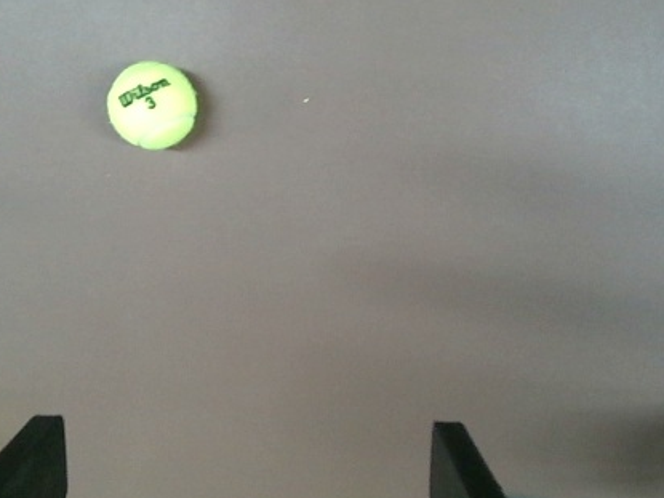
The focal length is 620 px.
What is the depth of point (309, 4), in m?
0.504
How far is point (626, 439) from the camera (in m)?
0.572
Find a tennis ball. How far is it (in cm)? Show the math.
Location: (152, 101)
Opposite edges: (108, 105), (196, 105)
Size in the image = 196 - 108 = 88 px
Physical size ~ 6.7 cm
Distance = focal length * physical size / size in the image = 620 * 6.7 / 88 = 47.2 cm
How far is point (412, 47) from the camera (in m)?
0.508
